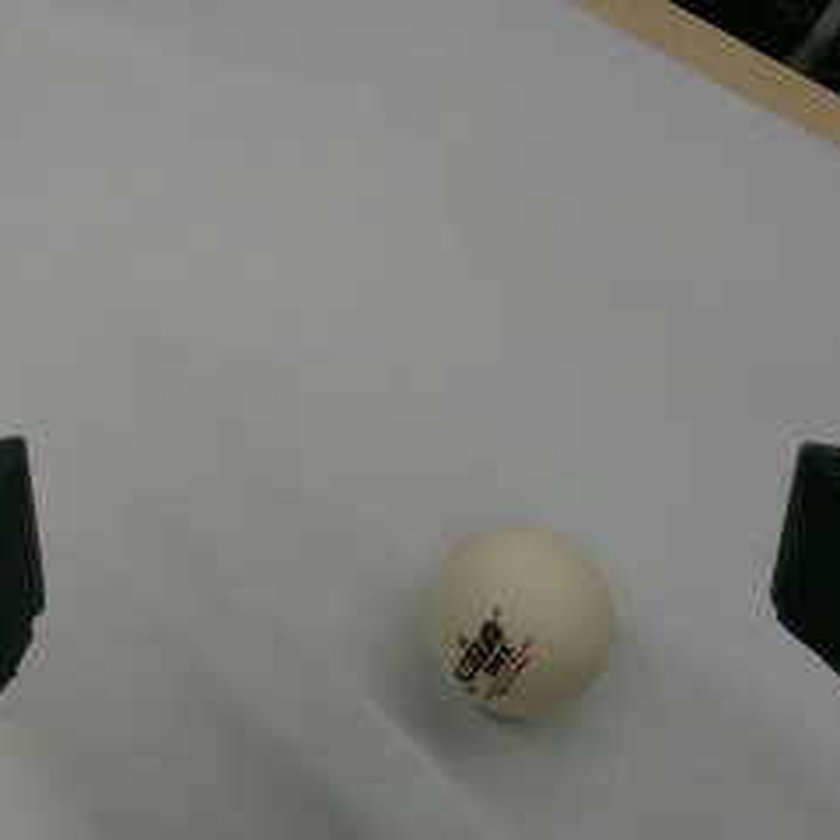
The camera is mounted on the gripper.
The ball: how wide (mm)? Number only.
37

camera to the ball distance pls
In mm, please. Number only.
144

